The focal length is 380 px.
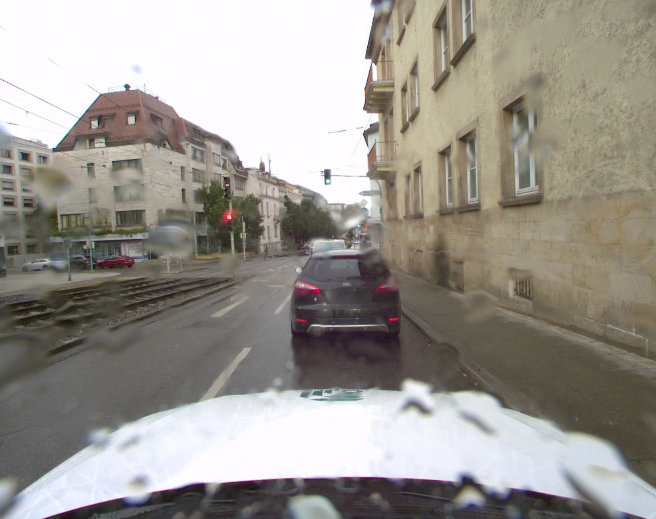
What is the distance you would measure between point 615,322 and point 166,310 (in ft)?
29.0

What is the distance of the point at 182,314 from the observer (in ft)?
30.0

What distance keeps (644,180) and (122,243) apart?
5319 centimetres

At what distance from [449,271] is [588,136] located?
6.42 meters

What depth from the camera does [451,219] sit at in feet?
35.2

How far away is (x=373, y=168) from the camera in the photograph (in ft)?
63.8

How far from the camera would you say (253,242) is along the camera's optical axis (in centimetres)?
7296

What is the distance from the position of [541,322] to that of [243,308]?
259 inches

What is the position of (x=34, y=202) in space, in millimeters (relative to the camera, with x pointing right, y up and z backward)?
(-54313, 10441, -69874)

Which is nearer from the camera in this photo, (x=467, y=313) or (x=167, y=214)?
(x=467, y=313)

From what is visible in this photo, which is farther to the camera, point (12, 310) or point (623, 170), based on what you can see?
point (12, 310)

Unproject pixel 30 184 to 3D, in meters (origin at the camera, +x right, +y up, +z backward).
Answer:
(-54.59, 13.62, -69.23)

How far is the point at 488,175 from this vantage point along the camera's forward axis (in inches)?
321

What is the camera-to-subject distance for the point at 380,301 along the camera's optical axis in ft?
18.9

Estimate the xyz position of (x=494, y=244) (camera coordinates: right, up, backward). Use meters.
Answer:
(3.50, 0.32, -8.05)

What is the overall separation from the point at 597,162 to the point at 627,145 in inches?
19.2

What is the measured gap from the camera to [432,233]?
1283 centimetres

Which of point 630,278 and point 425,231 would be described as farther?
point 425,231

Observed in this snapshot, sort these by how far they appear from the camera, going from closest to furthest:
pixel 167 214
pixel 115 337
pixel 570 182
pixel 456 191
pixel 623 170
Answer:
1. pixel 623 170
2. pixel 570 182
3. pixel 115 337
4. pixel 456 191
5. pixel 167 214

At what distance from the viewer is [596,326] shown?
16.7ft

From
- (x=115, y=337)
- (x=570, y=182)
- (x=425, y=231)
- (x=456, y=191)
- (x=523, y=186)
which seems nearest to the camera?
(x=570, y=182)

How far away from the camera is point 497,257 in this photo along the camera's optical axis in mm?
7924

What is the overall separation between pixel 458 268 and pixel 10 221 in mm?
81136
